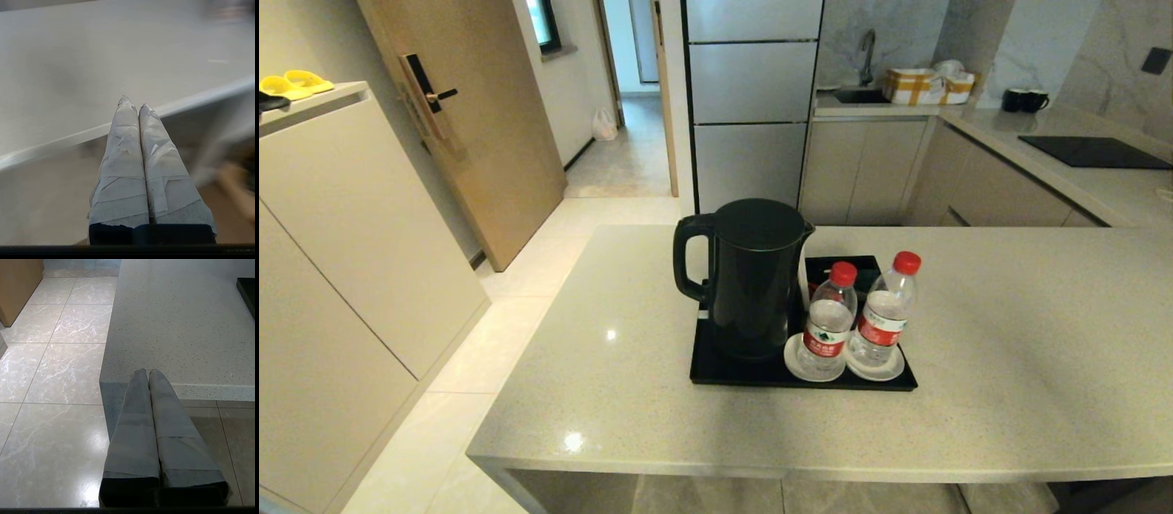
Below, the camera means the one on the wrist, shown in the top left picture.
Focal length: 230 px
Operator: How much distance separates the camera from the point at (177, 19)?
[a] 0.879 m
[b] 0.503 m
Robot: [a] 0.879 m
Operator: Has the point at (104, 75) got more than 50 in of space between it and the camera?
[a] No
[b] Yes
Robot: [a] No
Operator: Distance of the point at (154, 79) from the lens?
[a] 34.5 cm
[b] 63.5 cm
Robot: [b] 63.5 cm
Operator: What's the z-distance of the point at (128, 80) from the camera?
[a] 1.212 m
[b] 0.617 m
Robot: [b] 0.617 m
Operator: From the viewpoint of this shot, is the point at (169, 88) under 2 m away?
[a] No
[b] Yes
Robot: [b] Yes
